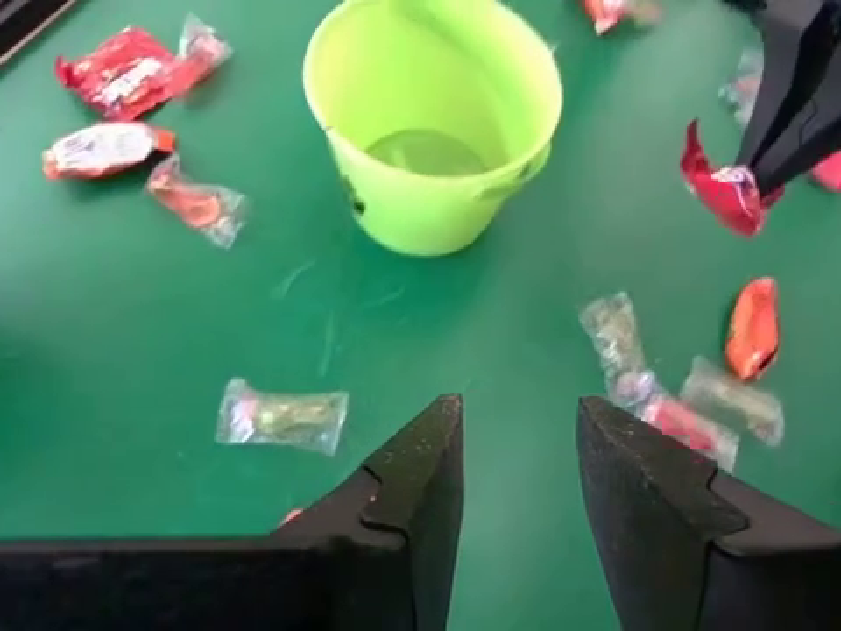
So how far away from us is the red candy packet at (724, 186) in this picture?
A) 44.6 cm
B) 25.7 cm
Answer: B)
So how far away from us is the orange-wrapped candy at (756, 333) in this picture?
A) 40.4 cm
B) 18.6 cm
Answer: A)
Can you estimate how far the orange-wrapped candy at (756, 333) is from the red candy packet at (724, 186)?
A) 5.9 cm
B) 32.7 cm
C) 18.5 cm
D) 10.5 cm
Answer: C)
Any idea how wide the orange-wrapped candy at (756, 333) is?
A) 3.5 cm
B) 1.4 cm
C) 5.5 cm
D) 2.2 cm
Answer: A)
